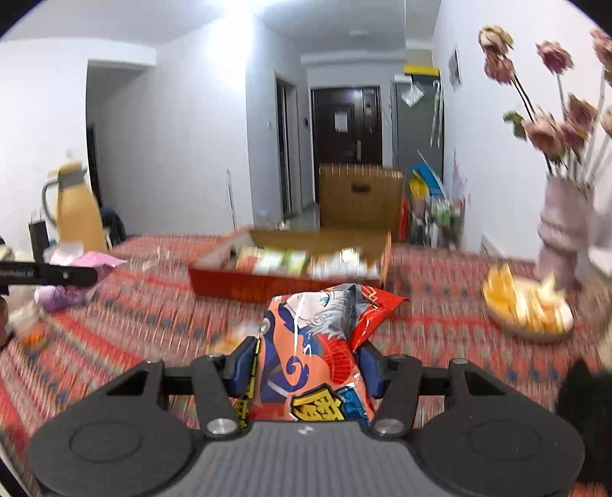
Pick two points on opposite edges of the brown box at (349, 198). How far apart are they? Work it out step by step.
True span ≈ 37.5 cm
Opposite edges: (319, 195), (401, 203)
Span in the image = √((401 − 319)² + (203 − 195)²) = 82 px
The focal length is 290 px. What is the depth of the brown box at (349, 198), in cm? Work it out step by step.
Distance from the camera = focal length × true span / span in the image = 290 × 37.5 / 82 = 132.6 cm
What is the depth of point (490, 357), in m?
0.303
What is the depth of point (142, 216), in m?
3.451
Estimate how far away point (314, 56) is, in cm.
359.6
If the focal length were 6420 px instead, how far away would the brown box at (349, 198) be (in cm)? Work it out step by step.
Distance from the camera = focal length × true span / span in the image = 6420 × 37.5 / 82 = 2936.0 cm
